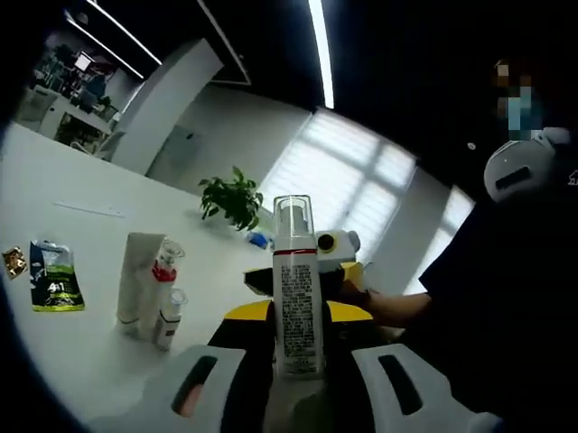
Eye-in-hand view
(1) Range to the pump bottle at (297, 298), in m?
Solution: 0.10
(2) If I'm looking through this camera, how far away is the red-collared bottle at (163, 274), in m?
Solution: 0.22
(3) What is the distance between the camera and the small white bottle at (169, 318), in m?
Solution: 0.19
(4) please estimate depth for the spot at pixel (190, 108)
Give it in m.
Solution: 3.10
(5) Say the depth of the white tube at (140, 280). Give it in m.
Solution: 0.18
(6) For the log: distance between the pump bottle at (297, 298) and the red-collared bottle at (163, 274), in m?
Solution: 0.22
(7) Distance of the spot at pixel (444, 215) from the lens, in m?
Solution: 2.11
